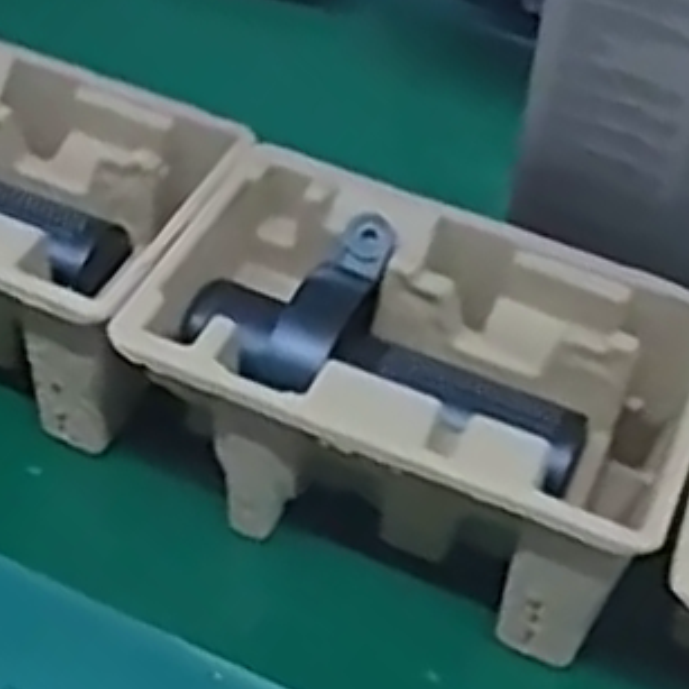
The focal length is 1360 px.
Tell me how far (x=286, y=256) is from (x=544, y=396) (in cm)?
13.8

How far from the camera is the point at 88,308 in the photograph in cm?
54.7

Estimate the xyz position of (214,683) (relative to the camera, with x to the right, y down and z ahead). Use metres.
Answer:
(-0.052, 0.135, 0.542)

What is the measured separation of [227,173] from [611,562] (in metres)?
0.240

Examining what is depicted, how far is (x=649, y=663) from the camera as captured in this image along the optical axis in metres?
0.576

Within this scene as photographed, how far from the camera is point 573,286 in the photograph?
1.945ft

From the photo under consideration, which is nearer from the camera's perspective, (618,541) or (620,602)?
(618,541)

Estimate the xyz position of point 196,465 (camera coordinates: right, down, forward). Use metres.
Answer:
(-0.068, 0.056, 0.624)

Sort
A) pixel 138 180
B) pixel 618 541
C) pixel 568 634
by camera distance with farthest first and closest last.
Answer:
1. pixel 138 180
2. pixel 568 634
3. pixel 618 541

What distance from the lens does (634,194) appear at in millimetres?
649

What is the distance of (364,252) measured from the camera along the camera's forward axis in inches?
23.71

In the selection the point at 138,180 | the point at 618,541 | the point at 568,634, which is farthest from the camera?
the point at 138,180

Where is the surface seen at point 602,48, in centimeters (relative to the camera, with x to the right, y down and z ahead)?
(11.4, -13.1, 60.4)

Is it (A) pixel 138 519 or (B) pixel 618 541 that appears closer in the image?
(B) pixel 618 541

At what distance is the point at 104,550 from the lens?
62.9 cm

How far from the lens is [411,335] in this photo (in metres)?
0.589

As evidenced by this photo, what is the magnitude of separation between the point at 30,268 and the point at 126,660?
0.168 meters

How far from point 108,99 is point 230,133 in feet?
0.211

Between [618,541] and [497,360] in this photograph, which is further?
[497,360]

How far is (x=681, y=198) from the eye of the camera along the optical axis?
0.637 meters

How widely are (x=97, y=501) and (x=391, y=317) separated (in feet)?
0.541

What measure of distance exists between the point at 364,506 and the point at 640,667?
0.135m

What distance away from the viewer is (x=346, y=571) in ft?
1.994
